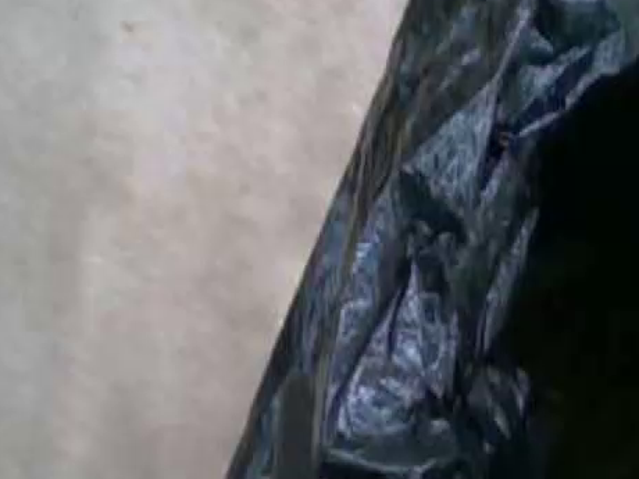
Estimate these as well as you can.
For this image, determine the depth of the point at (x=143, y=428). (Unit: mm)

410

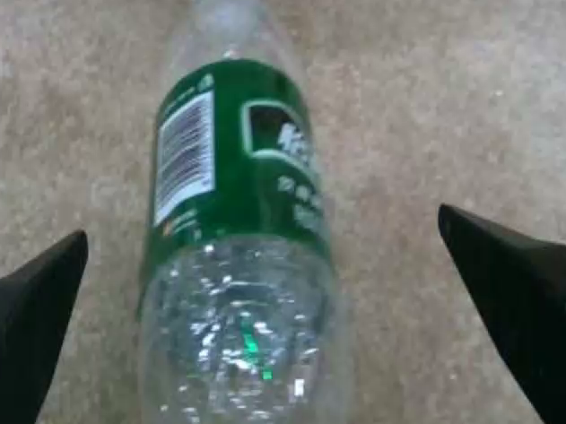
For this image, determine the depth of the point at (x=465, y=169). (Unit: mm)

228

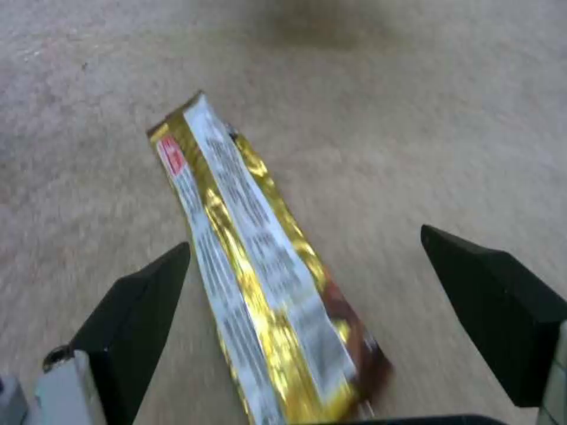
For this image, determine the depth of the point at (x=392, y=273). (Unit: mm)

193

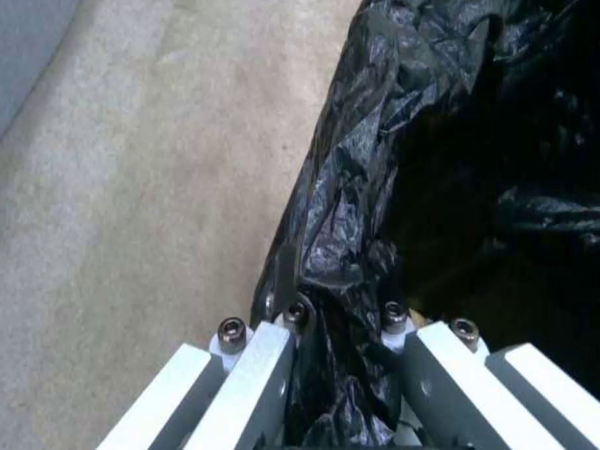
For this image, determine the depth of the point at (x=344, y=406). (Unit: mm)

91

